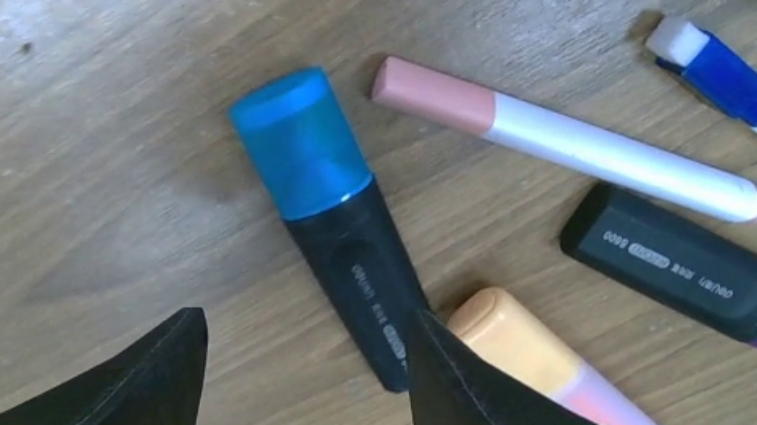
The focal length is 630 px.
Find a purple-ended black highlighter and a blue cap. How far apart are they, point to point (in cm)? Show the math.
Purple-ended black highlighter: at (690, 277), depth ≈ 18.6 cm
Blue cap: at (301, 147), depth ≈ 15.5 cm
Difference in the image plane ≈ 11.9 cm
Depth difference = 18.6 - 15.5 = 3.1 cm
Distance = sqrt(difference in the image plane^2 + depth difference^2) = sqrt(11.9^2 + 3.1^2) = 12.3 cm
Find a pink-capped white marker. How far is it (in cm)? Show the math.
Pixel: (569, 140)
Edges: (565, 166), (581, 120)
Apparent size = sqrt((581 - 565)^2 + (166 - 120)^2) = 49 px
Physical size ≈ 1.3 cm
Depth = focal length * physical size / apparent size = 630 * 1.3 / 49 = 16.7 cm
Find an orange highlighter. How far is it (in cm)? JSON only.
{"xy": [521, 346], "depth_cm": 19.0}
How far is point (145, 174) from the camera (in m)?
0.17
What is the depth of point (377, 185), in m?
0.17
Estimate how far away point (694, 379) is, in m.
0.23
